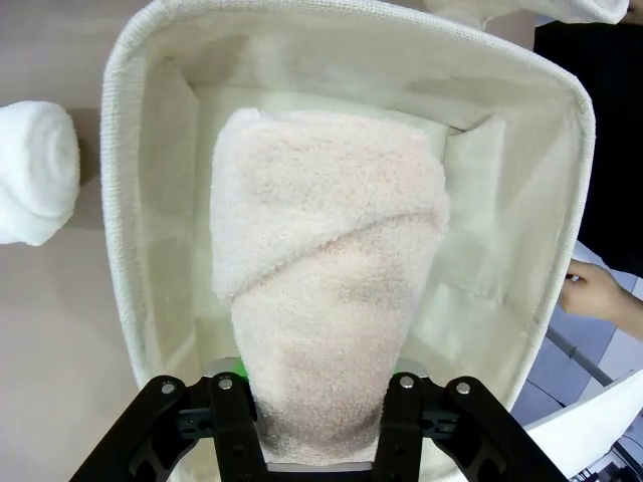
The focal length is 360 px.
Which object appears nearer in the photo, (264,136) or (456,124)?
(264,136)

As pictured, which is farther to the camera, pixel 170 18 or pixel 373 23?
pixel 373 23

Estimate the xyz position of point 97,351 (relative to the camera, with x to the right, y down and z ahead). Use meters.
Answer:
(-0.179, 0.082, 0.247)

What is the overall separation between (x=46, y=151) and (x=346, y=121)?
15.0cm

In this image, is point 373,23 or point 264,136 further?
point 373,23

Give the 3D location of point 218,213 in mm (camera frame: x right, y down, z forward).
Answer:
(-28, -10, 97)

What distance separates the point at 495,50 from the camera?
124 millimetres

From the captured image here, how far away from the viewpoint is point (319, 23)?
0.12 m

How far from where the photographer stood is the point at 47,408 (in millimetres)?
254

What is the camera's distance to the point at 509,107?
0.20 metres

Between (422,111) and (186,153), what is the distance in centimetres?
15.4

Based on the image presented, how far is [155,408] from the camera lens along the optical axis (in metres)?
0.09

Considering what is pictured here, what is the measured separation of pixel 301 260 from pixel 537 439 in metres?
0.73

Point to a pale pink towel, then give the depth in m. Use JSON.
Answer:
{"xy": [326, 260], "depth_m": 0.092}

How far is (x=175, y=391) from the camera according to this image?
0.10 metres

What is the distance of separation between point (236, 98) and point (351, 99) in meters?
0.07

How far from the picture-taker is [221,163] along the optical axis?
94 millimetres

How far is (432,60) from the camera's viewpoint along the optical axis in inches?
5.87
